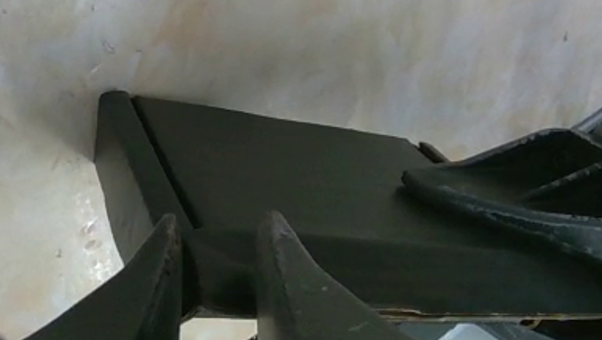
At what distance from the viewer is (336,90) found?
0.29 m

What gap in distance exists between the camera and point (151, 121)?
0.677ft

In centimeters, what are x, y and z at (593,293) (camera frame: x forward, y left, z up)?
(22.2, -8.9, -3.8)

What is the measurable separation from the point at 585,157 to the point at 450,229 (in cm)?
7.3

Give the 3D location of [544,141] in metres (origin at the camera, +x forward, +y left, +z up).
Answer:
(0.259, -0.088, 0.011)

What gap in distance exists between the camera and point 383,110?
1.071ft

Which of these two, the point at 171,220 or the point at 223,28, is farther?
the point at 223,28

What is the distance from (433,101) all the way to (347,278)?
0.20 metres

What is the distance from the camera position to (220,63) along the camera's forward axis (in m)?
0.24

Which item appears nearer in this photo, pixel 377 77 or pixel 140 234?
pixel 140 234

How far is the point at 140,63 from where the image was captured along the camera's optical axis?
216 millimetres

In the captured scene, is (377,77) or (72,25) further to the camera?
(377,77)

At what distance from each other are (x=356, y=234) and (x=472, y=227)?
0.05 m

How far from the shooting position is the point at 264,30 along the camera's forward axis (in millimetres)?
248

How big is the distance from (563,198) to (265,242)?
14.8 centimetres

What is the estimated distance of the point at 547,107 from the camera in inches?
17.99

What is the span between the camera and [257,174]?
0.20 m

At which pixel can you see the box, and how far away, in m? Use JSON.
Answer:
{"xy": [284, 185], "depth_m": 0.201}
